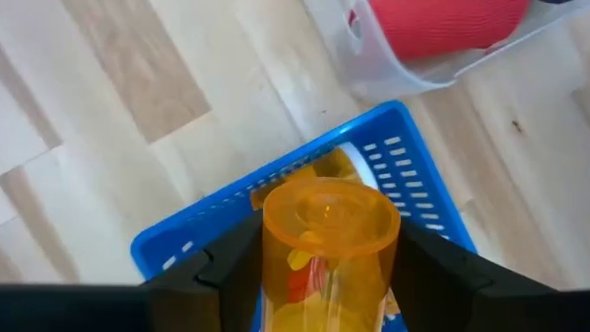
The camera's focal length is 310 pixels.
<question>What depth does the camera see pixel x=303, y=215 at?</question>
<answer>9.2 centimeters</answer>
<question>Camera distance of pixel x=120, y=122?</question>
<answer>19.6 centimeters</answer>
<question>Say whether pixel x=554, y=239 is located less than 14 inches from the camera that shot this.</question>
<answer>yes</answer>
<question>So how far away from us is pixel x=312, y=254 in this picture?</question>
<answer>7.5 centimeters</answer>
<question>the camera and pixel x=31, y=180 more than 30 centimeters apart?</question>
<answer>no</answer>
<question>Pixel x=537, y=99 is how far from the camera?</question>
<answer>23.4 centimeters</answer>
